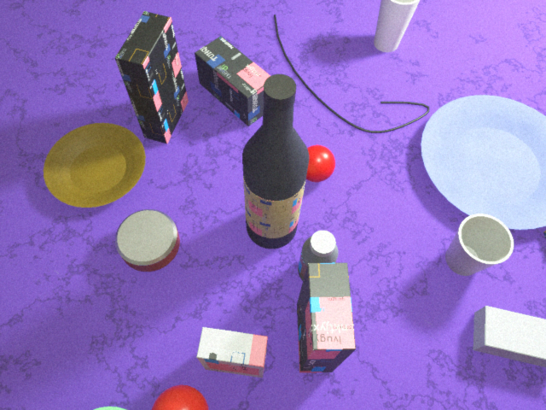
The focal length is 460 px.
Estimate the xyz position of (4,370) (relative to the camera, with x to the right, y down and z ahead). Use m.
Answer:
(-0.340, 0.209, 0.583)

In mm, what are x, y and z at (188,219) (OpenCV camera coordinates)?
(-125, 21, 687)

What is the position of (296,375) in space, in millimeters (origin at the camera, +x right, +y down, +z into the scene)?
(30, 218, 590)

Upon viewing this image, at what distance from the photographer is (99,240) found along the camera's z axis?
2.189ft

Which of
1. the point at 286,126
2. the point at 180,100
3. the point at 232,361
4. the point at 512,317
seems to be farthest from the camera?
the point at 180,100

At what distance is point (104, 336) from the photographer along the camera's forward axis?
0.60m

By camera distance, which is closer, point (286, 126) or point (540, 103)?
point (286, 126)

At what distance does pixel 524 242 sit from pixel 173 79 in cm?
57.9

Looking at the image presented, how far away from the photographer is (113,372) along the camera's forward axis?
585mm

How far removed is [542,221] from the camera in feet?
2.22

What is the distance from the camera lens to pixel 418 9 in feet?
2.98

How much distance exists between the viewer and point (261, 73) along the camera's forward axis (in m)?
0.73

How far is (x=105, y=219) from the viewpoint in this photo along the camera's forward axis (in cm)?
68.3

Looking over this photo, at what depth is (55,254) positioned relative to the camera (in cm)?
65.5

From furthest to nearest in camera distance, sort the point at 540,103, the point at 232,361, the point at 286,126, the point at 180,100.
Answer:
the point at 540,103 → the point at 180,100 → the point at 232,361 → the point at 286,126

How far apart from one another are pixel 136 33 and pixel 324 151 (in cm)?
30.7

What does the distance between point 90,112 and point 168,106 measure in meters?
0.16

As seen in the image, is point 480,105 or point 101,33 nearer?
point 480,105

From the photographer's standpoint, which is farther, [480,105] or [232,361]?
[480,105]

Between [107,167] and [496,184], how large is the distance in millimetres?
612

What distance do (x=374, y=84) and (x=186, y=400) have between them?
59.5 cm

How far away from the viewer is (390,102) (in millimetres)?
795

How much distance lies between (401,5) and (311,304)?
54.1cm
